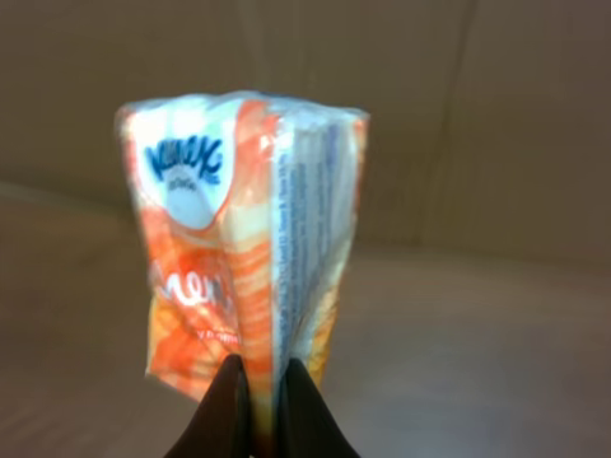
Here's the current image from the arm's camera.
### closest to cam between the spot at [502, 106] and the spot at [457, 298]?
spot at [502, 106]

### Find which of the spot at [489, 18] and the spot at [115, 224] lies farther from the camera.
spot at [115, 224]

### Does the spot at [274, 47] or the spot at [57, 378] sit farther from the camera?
spot at [57, 378]

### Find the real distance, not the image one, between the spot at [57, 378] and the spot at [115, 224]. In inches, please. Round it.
8

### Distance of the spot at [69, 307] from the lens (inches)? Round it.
18

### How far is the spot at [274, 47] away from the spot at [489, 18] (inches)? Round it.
5

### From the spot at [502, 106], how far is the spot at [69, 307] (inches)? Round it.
19

